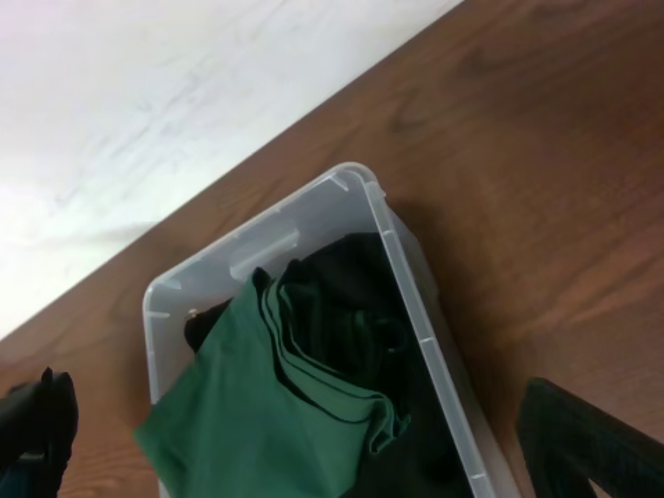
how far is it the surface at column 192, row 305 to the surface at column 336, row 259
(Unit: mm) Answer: Around 188 mm.
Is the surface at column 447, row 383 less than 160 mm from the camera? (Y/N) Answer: N.
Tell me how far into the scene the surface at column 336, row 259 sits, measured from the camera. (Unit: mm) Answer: Around 386 mm.
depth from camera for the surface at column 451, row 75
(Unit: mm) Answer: Around 475 mm.
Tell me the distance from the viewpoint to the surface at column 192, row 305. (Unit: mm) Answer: Around 478 mm.
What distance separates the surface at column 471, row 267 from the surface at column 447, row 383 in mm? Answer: Around 159 mm.
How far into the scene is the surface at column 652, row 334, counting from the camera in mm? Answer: Around 341 mm.
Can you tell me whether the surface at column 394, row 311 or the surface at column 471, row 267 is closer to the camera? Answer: The surface at column 394, row 311.
